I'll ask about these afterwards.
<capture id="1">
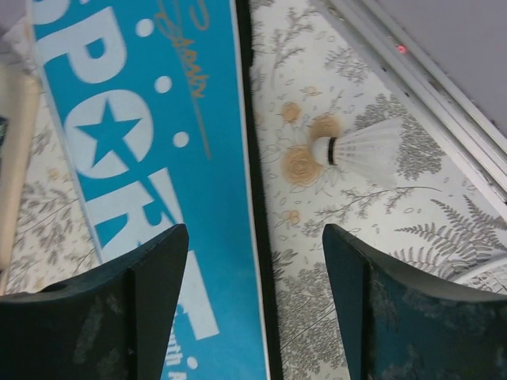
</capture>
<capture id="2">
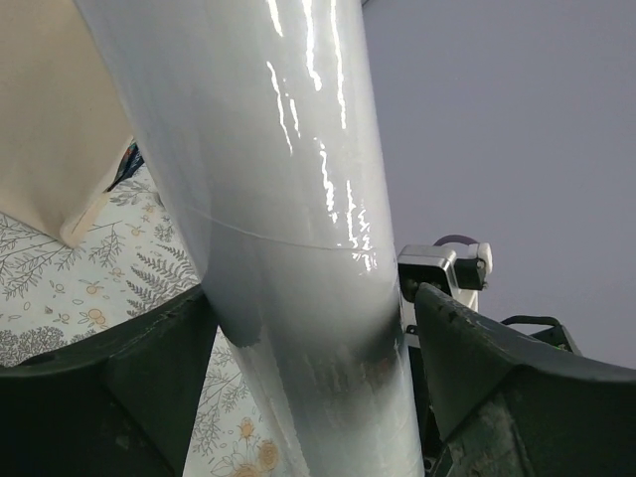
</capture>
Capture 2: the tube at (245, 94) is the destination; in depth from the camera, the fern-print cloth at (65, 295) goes closer
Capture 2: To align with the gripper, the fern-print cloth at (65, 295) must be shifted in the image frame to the right.
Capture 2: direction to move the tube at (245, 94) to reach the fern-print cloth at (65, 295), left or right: left
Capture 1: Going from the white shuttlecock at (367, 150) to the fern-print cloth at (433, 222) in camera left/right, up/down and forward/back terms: 6 centimetres to the right, 7 centimetres down and 1 centimetre back.
